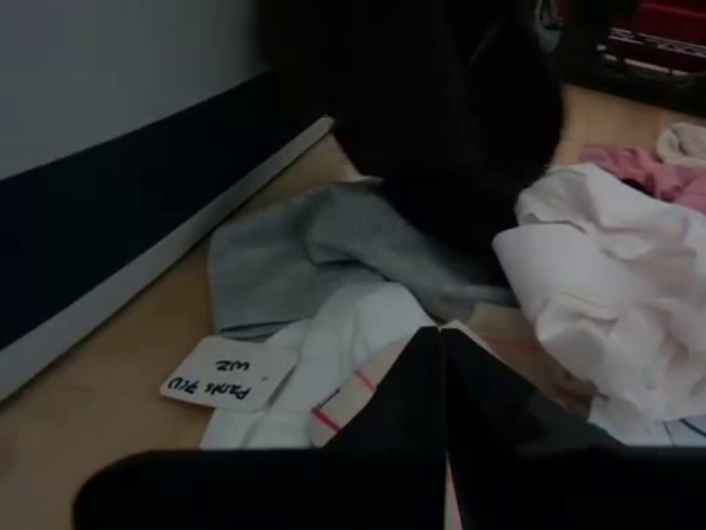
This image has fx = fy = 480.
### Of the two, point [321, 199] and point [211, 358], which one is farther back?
point [321, 199]

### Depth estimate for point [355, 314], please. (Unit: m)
0.206 metres

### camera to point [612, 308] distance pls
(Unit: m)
0.189 metres

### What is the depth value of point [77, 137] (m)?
0.165 metres

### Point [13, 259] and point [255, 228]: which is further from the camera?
point [255, 228]

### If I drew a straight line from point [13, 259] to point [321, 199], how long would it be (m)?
0.136 metres

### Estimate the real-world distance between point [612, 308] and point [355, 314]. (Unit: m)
0.109 metres

